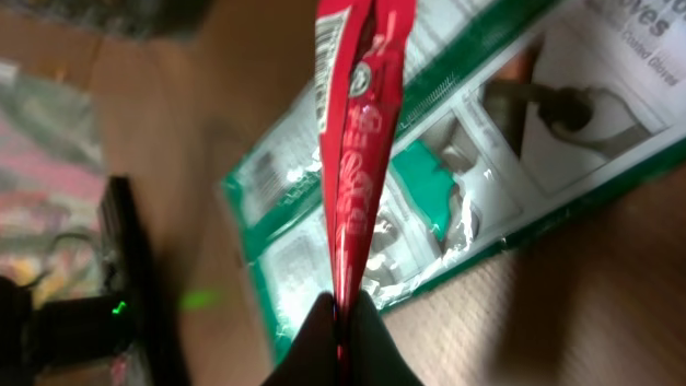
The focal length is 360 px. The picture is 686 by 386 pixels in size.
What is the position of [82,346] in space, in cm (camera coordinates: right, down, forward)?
(-22.3, 13.1, 29.9)

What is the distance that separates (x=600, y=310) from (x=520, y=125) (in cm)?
6.9

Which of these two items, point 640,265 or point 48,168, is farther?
point 48,168

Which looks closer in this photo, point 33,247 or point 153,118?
point 153,118

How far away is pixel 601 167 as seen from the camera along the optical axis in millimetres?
115

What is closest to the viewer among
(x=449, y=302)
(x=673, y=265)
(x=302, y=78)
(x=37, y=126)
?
(x=673, y=265)

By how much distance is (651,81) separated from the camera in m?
0.108

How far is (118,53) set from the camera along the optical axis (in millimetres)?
560

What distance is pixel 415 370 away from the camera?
161 millimetres

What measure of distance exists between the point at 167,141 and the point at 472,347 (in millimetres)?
362

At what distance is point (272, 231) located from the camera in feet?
0.741

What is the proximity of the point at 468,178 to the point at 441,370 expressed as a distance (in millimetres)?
83

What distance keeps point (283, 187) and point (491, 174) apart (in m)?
0.125

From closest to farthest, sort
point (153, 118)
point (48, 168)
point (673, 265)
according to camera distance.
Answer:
point (673, 265) → point (153, 118) → point (48, 168)

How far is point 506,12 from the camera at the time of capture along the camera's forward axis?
0.135 meters

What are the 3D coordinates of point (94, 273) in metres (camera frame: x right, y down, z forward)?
(-0.278, 0.091, 0.392)

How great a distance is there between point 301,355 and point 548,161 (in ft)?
0.354

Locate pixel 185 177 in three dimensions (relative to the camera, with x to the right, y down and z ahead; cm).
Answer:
(-15.4, -1.5, 34.6)

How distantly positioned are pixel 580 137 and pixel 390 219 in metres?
0.081

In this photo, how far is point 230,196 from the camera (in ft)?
0.933

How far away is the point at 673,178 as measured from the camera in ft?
0.362

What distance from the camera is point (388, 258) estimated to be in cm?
16.6

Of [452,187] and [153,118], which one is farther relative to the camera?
[153,118]
